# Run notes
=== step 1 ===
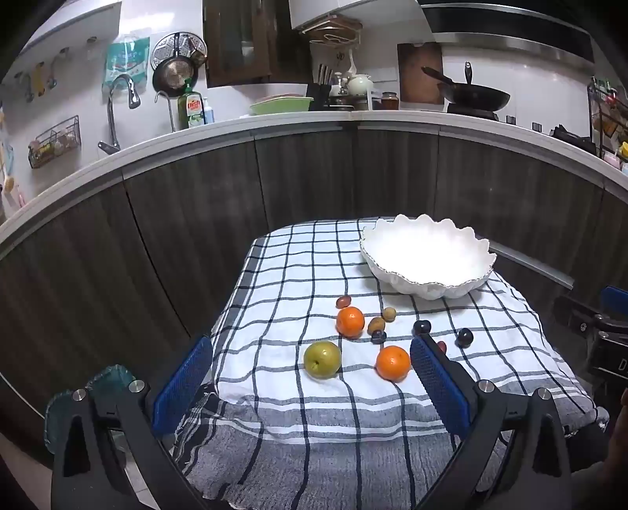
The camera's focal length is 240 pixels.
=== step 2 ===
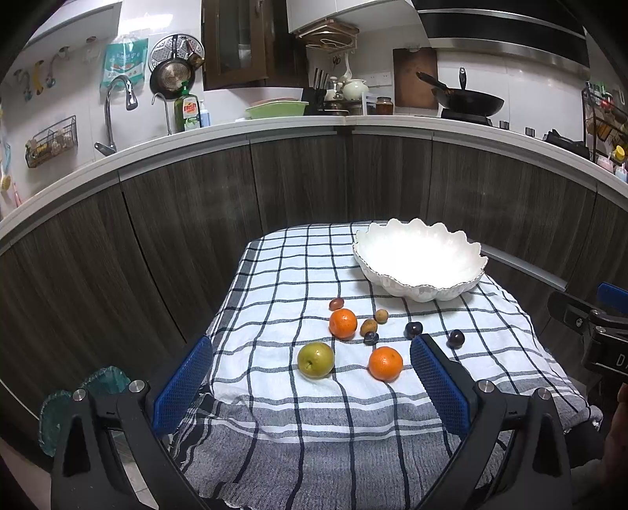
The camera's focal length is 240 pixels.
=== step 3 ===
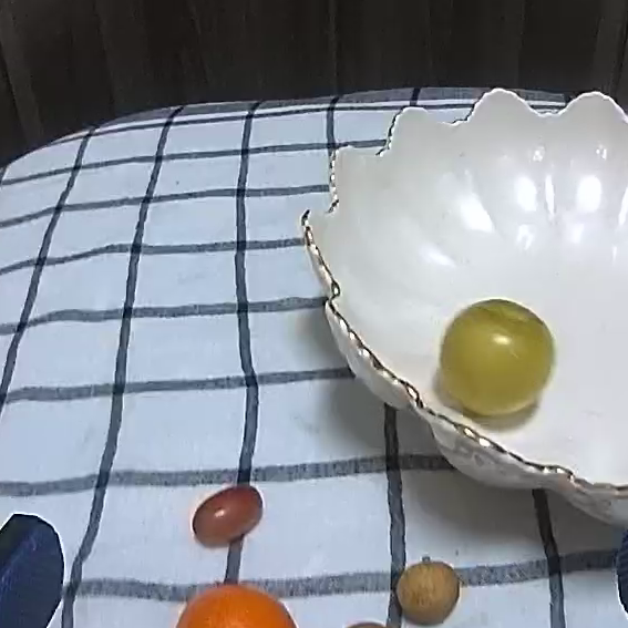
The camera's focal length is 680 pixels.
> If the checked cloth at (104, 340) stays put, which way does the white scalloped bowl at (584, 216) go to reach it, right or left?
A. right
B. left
B
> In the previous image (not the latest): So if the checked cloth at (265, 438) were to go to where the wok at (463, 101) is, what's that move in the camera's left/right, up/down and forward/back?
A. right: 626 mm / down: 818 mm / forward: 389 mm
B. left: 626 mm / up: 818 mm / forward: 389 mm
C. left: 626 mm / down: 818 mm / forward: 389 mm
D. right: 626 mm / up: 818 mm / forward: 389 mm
D
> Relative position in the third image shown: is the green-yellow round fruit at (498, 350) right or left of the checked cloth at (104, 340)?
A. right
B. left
A
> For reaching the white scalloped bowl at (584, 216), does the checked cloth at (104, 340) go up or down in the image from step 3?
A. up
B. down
A
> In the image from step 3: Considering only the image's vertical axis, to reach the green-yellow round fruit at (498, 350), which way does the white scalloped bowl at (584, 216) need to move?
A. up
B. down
B
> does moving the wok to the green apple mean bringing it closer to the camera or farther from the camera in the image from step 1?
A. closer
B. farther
A
